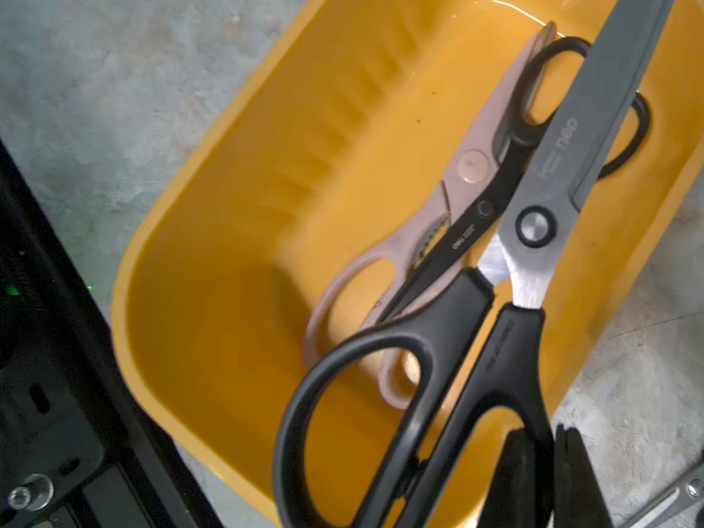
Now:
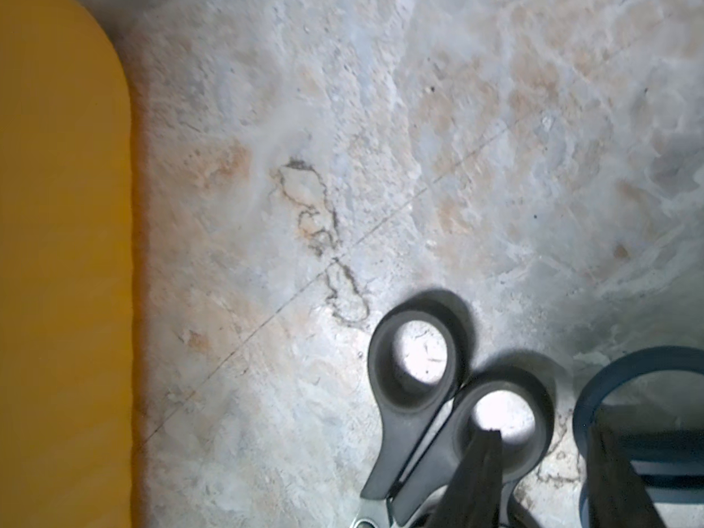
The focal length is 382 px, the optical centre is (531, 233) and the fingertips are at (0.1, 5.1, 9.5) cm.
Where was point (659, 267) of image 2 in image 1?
out of view
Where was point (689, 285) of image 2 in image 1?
out of view
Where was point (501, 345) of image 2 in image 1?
out of view
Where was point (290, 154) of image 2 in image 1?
out of view
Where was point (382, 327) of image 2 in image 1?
out of view
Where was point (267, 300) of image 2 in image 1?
[674, 308]
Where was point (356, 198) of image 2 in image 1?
out of view
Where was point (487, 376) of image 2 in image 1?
out of view
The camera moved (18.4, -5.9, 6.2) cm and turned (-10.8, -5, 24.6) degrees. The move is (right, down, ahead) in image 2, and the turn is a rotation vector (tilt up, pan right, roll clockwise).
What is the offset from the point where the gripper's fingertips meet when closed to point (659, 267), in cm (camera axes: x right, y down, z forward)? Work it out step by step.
Match in image 1: out of view, so can't triangulate
Estimated depth ≈ 11.6 cm
Right of the camera = (x − centre x) × depth / focal length = (659 − 531) × 11.6 / 382 = 3.9 cm
Down from the camera = (y − centre y) × depth / focal length = (267 − 233) × 11.6 / 382 = 1.0 cm
From the fingertips = (right, down, depth) − fingertips = (3.9, 1.0, 11.6) − (0.1, 5.1, 9.5) = (3.8, -4.1, 2.1) cm
Between the fingers? no
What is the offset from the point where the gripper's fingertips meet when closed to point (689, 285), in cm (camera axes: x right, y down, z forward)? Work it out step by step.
Match in image 1: out of view, so can't triangulate
Estimated depth ≈ 11.6 cm
Right of the camera = (x − centre x) × depth / focal length = (689 − 531) × 11.6 / 382 = 4.8 cm
Down from the camera = (y − centre y) × depth / focal length = (285 − 233) × 11.6 / 382 = 1.6 cm
From the fingertips = (right, down, depth) − fingertips = (4.8, 1.6, 11.6) − (0.1, 5.1, 9.5) = (4.7, -3.5, 2.1) cm
Between the fingers? no
